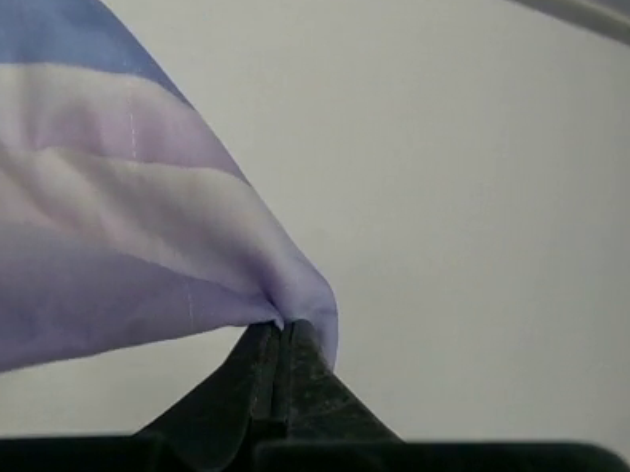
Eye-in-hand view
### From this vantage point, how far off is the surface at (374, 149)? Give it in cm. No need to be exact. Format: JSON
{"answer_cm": 37}

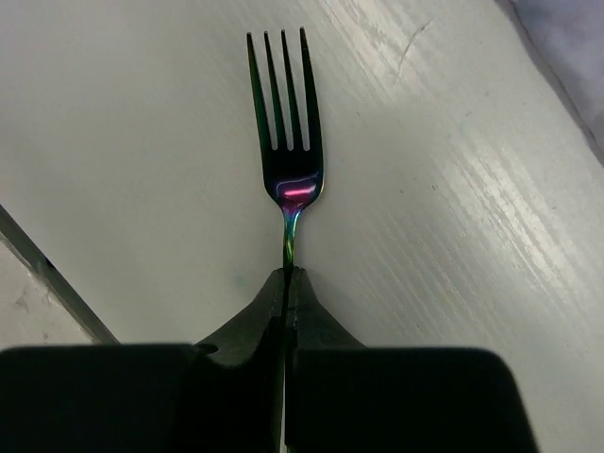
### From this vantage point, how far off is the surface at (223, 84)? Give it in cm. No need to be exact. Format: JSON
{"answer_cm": 14}

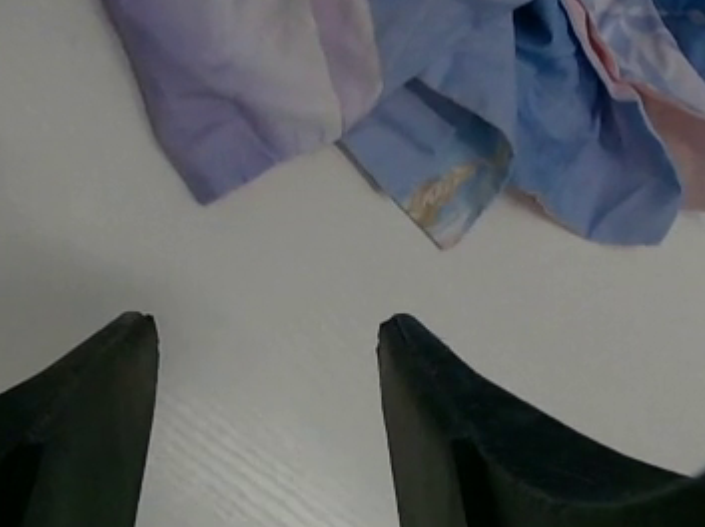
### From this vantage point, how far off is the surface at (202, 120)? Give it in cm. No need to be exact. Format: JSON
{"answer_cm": 25}

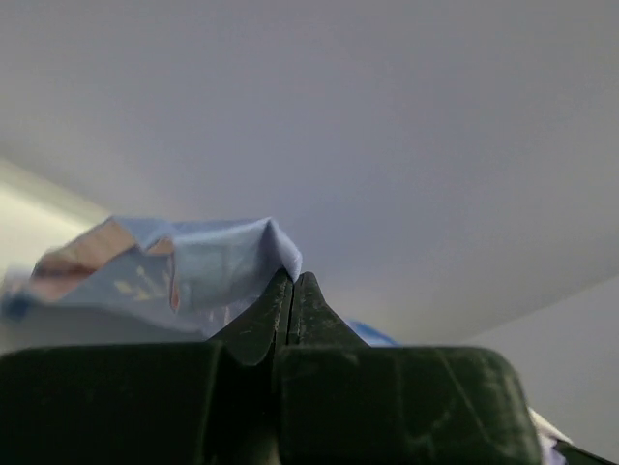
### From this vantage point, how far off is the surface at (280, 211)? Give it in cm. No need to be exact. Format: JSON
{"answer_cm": 54}

